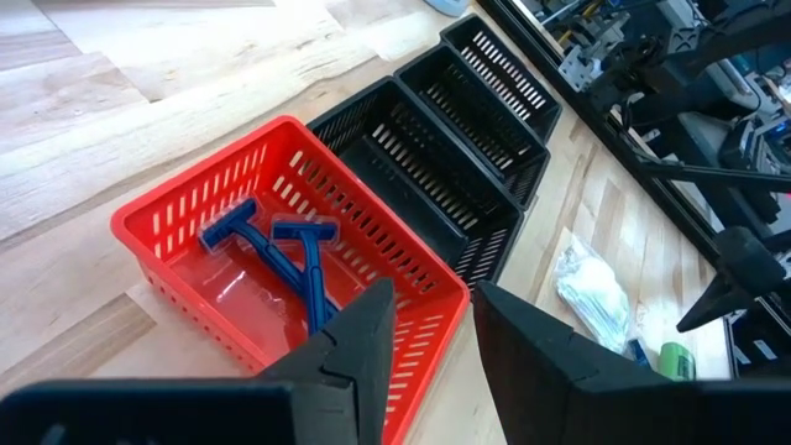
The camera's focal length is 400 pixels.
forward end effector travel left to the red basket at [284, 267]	10.8 cm
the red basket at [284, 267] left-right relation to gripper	left
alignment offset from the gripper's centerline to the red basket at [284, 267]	left: 7.5 cm; down: 4.3 cm
